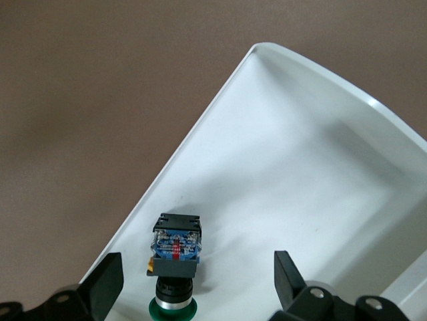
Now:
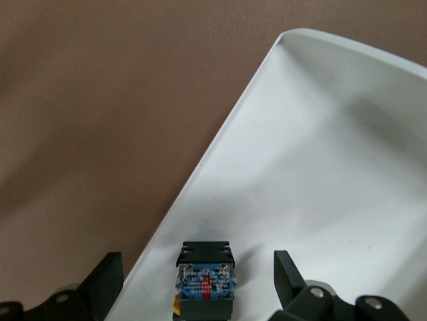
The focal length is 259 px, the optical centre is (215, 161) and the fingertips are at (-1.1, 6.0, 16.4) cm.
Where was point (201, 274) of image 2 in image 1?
[172, 238]
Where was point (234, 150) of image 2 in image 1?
[208, 138]
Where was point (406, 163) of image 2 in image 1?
[351, 161]
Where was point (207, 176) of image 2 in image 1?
[185, 160]
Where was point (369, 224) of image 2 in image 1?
[318, 210]
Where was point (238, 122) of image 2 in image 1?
[214, 116]
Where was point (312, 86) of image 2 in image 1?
[278, 90]
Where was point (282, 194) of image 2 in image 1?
[247, 178]
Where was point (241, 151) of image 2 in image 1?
[215, 139]
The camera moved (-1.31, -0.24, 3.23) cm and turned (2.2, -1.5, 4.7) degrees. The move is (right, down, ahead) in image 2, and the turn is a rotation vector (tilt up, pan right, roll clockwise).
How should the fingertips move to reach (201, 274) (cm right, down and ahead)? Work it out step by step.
Match in image 1: (172, 238)
Lens distortion: small
Corrected for the turn = (172, 238) rotated by (-2.2, 1.5, -4.7) degrees = (185, 252)
Parallax in y = 252 - 274 = -22 px
Pixels from centre = 252 - 161 = 91 px
Depth = (focal length × move down - pixels from centre × move ahead) / parallax = (259 × (-0.24) - 91 × 3.23) / (-22) = (-62.16 - 293.93) / (-22) = -356.09 / (-22) = 16.2 cm
Right of the camera = (x - centre x) × depth / focal length = (201 - 215) × 16.2 / 259 = -0.9 cm
Down from the camera = (y - centre y) × depth / focal length = (274 - 161) × 16.2 / 259 = 7.1 cm
From the fingertips = (right, down, depth) - fingertips = (-0.9, 7.1, 16.2) - (-1.1, 6.0, 16.4) = (0.2, 1.1, -0.2) cm
If I closed now, would that point be between the fingertips? maybe
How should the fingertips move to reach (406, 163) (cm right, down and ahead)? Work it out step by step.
Match in image 1: (351, 161)
Lens distortion: small
Corrected for the turn = (351, 161) rotated by (-2.2, 1.5, -4.7) degrees = (360, 159)
Parallax in x = 360 - 406 = -46 px
Pixels from centre = 360 - 215 = 145 px
Depth = (focal length × move right - pixels from centre × move ahead) / parallax = (259 × (-1.31) - 145 × 3.23) / (-46) = (-339.29 - 468.35) / (-46) = -807.64 / (-46) = 17.6 cm
Right of the camera ≈ 13.2 cm
Down from the camera ≈ 0.1 cm
From the fingertips = (right, down, depth) - fingertips = (13.2, 0.1, 17.6) - (-1.1, 6.0, 16.4) = (14.3, -5.9, 1.2) cm
If I closed now, would that point be between the fingertips? no
